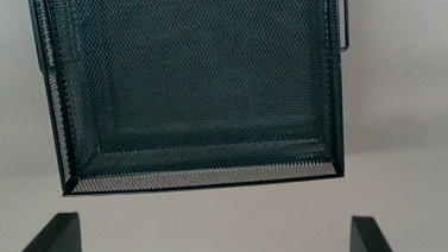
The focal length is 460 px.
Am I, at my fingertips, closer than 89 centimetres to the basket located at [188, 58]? Yes
